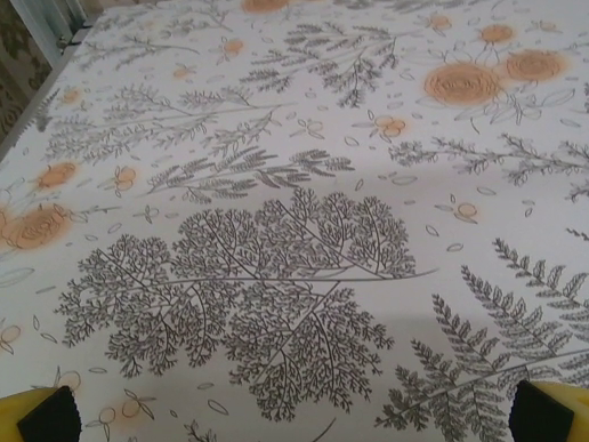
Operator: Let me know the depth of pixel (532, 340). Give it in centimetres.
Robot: 15.5
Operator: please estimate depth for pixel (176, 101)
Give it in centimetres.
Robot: 28.4
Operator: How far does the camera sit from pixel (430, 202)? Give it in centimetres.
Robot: 20.2
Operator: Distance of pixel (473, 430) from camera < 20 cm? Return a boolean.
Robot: true
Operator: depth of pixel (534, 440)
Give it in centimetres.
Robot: 8.5
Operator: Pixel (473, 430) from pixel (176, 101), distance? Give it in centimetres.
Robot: 24.3
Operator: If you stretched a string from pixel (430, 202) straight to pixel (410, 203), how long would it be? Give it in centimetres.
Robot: 0.9
